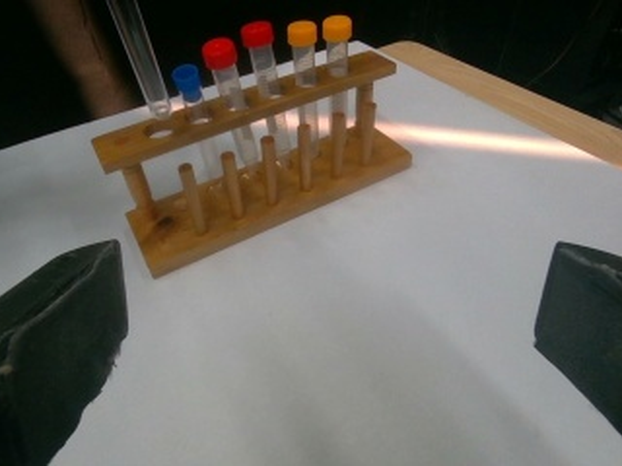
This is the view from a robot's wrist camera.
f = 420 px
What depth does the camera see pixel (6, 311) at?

Around 58 millimetres.

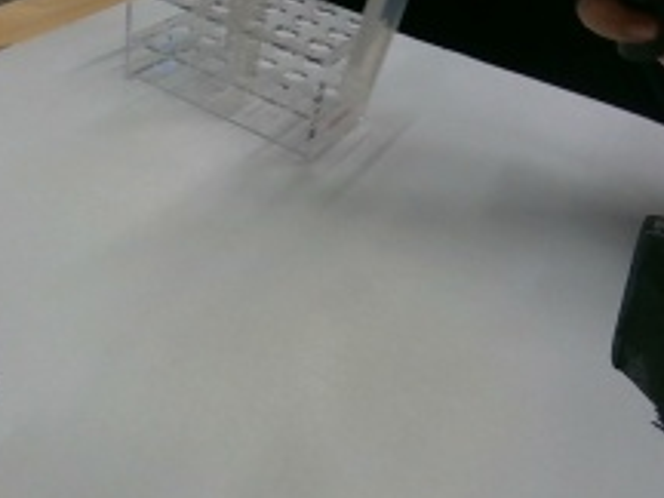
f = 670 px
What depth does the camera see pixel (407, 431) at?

Around 286 millimetres.

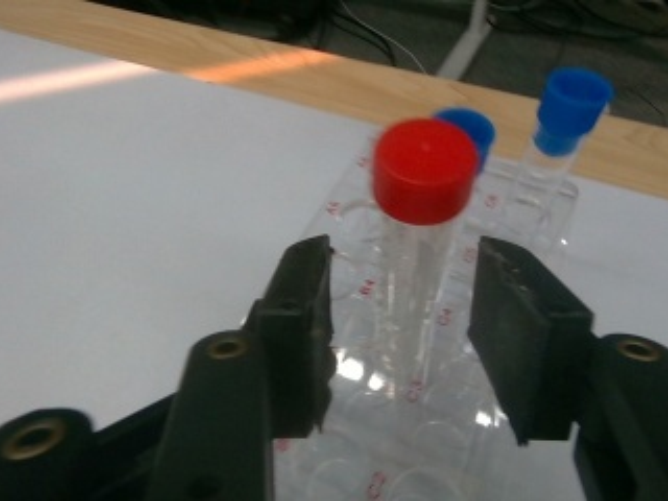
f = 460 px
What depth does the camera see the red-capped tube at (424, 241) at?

Around 95 millimetres.

